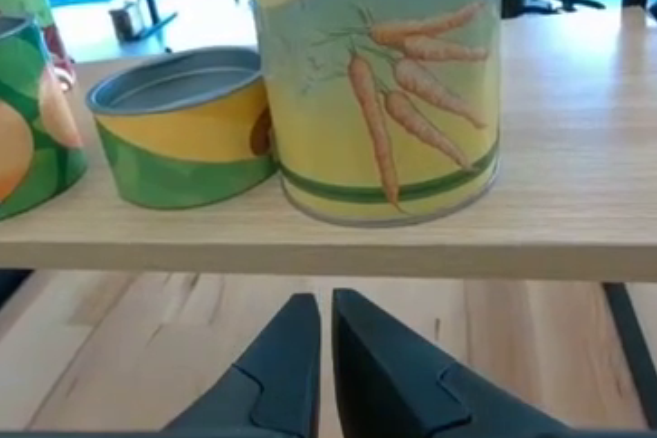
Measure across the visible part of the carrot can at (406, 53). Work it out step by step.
True size ~ 5.8 cm
Endpoints: (261, 53), (496, 53)
Size in the image = 496 - 261 = 235 px
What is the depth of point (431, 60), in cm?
13.5
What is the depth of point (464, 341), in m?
0.304
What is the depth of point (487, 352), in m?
0.296
